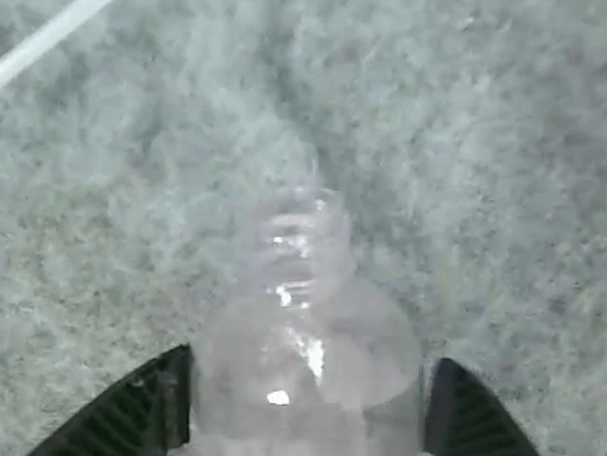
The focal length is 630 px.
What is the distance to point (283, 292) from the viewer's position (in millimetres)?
118

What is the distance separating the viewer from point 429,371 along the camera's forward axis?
13.0cm

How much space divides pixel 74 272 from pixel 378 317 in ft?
0.203

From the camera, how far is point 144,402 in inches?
4.44

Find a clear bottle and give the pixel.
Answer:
(304,396)

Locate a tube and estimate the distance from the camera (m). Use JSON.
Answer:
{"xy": [60, 17], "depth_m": 0.109}

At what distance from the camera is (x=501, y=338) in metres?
0.137

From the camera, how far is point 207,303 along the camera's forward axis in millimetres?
125

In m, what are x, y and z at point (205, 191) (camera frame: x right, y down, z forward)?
(-0.019, -0.007, 0.121)

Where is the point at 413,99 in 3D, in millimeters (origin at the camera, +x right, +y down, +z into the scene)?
(20, -23, 118)

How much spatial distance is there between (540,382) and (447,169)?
5.5 centimetres

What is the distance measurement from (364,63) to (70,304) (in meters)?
0.075

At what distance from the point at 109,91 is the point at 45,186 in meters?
0.023

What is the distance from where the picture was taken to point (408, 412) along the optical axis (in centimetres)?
12.5

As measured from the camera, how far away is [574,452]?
0.490ft

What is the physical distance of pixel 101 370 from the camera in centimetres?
13.3
